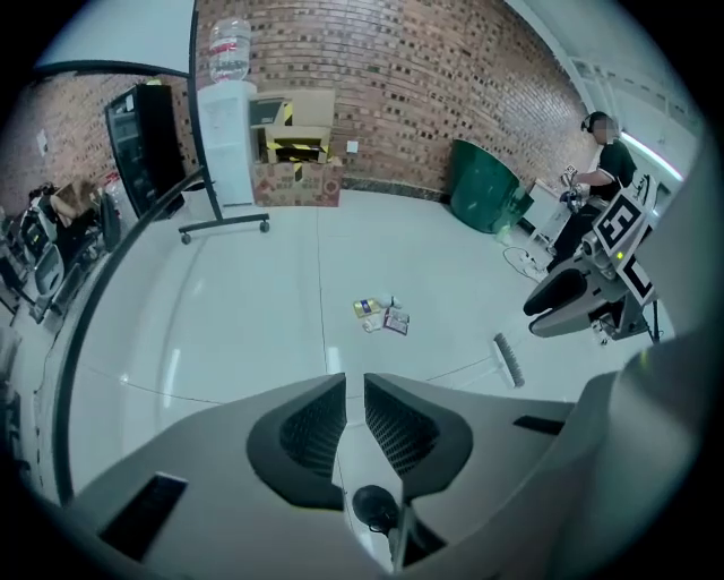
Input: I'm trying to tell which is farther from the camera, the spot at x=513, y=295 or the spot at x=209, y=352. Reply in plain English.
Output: The spot at x=513, y=295 is farther.
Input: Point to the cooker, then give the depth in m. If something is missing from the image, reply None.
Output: None
